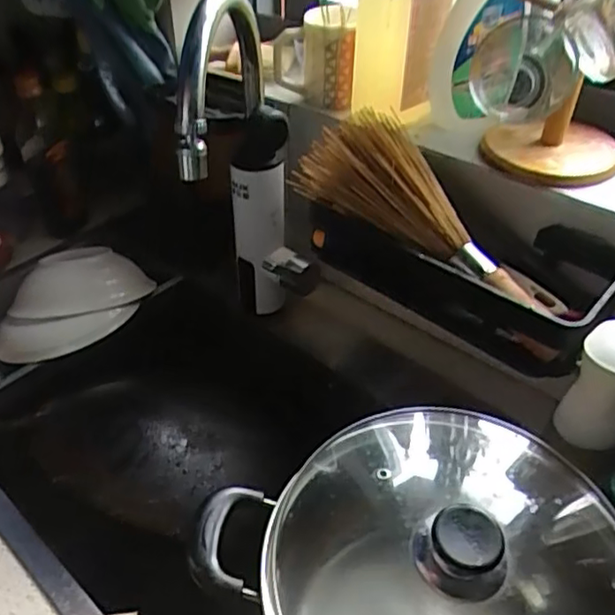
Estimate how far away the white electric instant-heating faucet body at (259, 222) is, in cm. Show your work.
Edge pixels: (260, 106), (256, 315)
True size ~ 24.8 cm
Apparent size = sqrt((260 - 256)**2 + (315 - 106)**2) = 209 px
Focal length ~ 610 px
Depth = focal length * true size / apparent size = 610 * 24.8 / 209 = 72.4 cm
